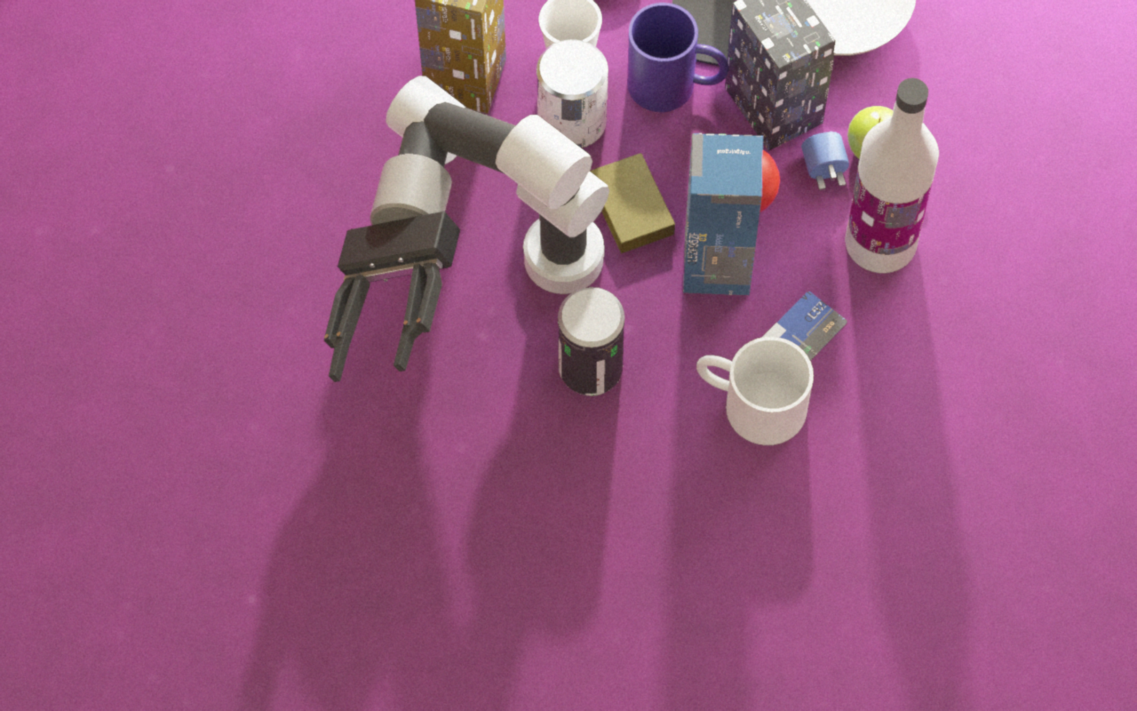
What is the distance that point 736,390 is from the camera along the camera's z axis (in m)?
2.641

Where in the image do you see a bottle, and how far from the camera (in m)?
(893, 185), 2.624 m

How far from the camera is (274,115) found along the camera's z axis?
287.6 cm

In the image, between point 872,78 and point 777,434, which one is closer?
point 777,434

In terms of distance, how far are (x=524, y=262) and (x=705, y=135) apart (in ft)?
0.909

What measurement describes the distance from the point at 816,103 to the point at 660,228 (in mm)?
217

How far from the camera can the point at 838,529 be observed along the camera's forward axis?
2663mm

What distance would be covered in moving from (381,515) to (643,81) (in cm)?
55.1

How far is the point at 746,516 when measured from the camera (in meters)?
2.669

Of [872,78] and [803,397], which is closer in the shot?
[803,397]

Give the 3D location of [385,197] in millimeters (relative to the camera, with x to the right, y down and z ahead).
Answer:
(-182, -156, 2632)

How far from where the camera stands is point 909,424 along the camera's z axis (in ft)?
8.900

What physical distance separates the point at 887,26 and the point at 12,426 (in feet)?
3.389

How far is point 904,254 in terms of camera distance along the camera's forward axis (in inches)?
108.84

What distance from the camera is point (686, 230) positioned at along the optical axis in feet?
9.003

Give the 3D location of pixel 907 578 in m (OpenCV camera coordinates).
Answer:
(0.337, 0.221, 2.640)

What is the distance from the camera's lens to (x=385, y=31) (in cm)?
292.3
